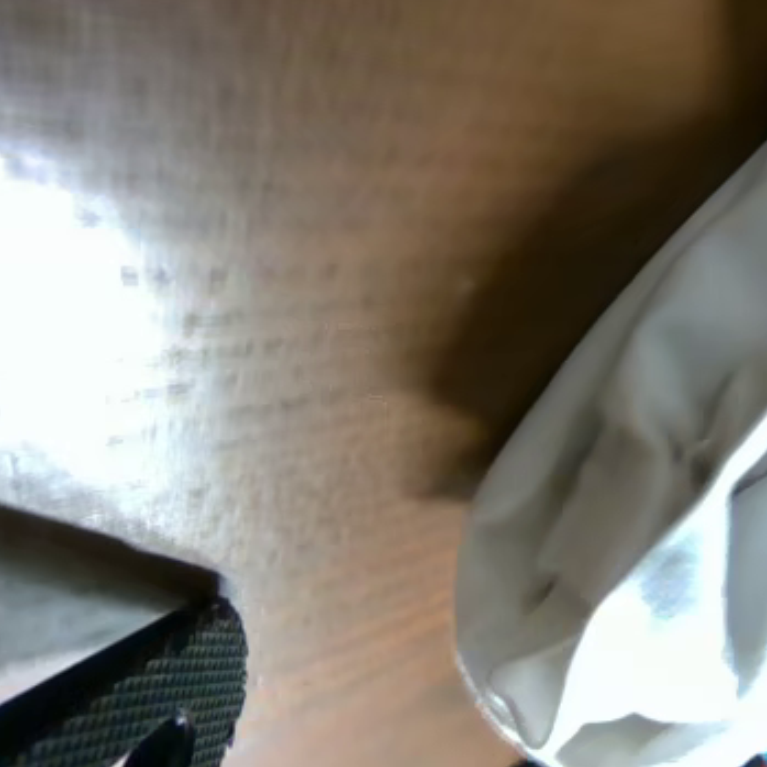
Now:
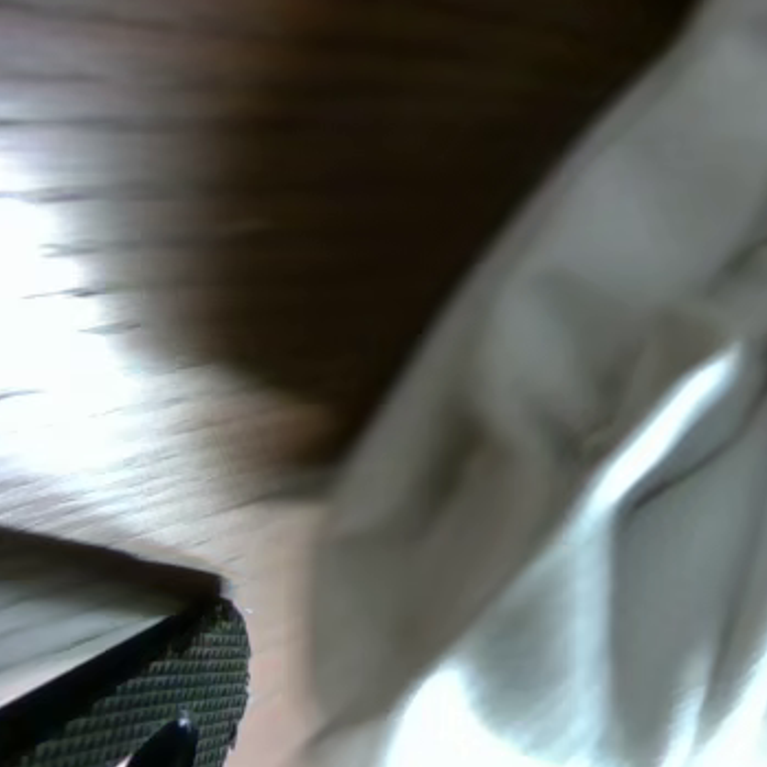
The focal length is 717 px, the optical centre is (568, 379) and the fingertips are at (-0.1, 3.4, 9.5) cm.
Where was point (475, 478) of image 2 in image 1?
[590, 482]
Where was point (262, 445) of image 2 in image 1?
[427, 451]
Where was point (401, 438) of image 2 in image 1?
[541, 446]
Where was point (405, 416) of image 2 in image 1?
[545, 429]
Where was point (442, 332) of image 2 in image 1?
[578, 367]
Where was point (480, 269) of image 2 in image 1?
[610, 321]
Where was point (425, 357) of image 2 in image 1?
[557, 384]
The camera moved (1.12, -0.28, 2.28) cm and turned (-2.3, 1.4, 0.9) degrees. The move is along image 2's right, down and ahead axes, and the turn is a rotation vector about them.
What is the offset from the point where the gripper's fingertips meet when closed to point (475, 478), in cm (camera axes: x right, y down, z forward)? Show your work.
Match in image 1: (590, 482)
Lens distortion: small
With the camera's turn undone = (590, 482) rotated by (2.3, -1.4, -0.9) degrees = (574, 453)
Disparity in x = 574 − 475 = 99 px
Pixels from centre = 574 − 568 = 6 px
Depth = (focal length × move right − pixels from centre × move ahead) ÷ disparity = (717 × 1.12 − 6 × 2.28) ÷ 99 = (803.04 − 13.68) ÷ 99 = 789.36 ÷ 99 = 8.0 cm
Right of the camera = (x − centre x) × depth ÷ focal length = (475 − 568) × 8.0 ÷ 717 = -1.0 cm
Down from the camera = (y − centre y) × depth ÷ focal length = (478 − 379) × 8.0 ÷ 717 = 1.1 cm
Offset = (right, down, depth) − fingertips = (-1.0, 1.1, 8.0) − (-0.1, 3.4, 9.5) = (-0.9, -2.3, -1.5) cm
Between the fingers? no
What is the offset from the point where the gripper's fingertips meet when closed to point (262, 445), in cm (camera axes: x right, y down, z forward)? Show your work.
Match in image 1: (427, 451)
Lens distortion: small
With the camera's turn undone = (427, 451) rotated by (2.3, -1.4, -0.9) degrees = (410, 425)
Disparity in x = 410 − 262 = 148 px
Pixels from centre = 410 − 568 = -158 px
Depth = (focal length × move right − pixels from centre × move ahead) ÷ disparity = (717 × 1.12 − (-158) × 2.28) ÷ 148 = (803.04 − (-360.24)) ÷ 148 = 1163.28 ÷ 148 = 7.9 cm
Right of the camera = (x − centre x) × depth ÷ focal length = (262 − 568) × 7.9 ÷ 717 = -3.4 cm
Down from the camera = (y − centre y) × depth ÷ focal length = (445 − 379) × 7.9 ÷ 717 = 0.7 cm
Offset = (right, down, depth) − fingertips = (-3.4, 0.7, 7.9) − (-0.1, 3.4, 9.5) = (-3.3, -2.7, -1.6) cm
Between the fingers? no
